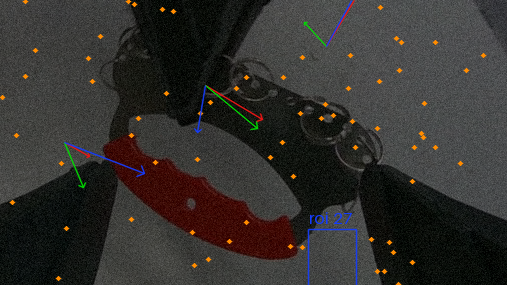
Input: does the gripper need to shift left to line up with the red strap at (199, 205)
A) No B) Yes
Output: B
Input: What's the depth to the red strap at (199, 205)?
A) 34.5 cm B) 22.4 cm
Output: B
